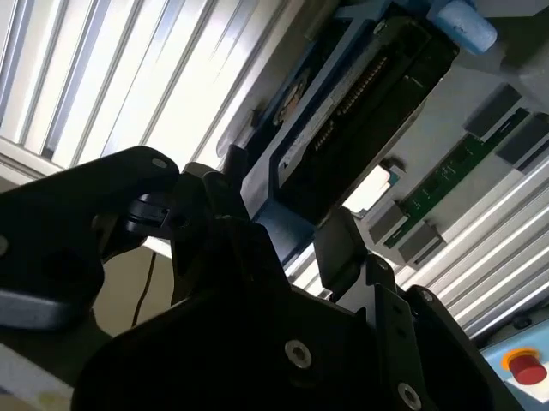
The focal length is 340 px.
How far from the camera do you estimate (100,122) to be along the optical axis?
0.256 meters

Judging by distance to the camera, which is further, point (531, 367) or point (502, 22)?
point (531, 367)

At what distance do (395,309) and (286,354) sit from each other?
4.2cm

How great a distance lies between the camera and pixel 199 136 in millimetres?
261

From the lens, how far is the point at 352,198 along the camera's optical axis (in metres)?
0.262

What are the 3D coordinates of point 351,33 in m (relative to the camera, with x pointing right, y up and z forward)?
(0.029, 0.065, 0.127)

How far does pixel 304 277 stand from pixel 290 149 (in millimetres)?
224

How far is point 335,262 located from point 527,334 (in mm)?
328

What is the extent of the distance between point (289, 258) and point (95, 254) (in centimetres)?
6.8

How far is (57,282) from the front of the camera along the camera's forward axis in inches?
2.37

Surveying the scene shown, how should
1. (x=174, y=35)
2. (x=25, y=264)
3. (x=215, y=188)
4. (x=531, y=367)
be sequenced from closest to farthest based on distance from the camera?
(x=25, y=264) < (x=215, y=188) < (x=174, y=35) < (x=531, y=367)

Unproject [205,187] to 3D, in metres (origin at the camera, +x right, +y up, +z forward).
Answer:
(-0.023, 0.006, 0.112)

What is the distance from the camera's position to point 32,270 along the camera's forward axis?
0.196ft

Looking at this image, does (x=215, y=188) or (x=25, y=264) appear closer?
(x=25, y=264)

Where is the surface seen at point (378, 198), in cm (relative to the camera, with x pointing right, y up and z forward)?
(8.3, 0.5, 26.7)

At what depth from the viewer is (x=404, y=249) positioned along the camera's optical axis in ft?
0.958

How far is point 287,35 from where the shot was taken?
0.224m

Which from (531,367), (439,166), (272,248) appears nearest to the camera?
(272,248)

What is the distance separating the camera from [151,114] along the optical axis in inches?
9.95

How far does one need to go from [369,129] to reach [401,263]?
233mm

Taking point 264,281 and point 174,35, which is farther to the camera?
point 174,35

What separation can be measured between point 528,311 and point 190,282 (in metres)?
0.407

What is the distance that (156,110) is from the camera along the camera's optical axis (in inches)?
9.88
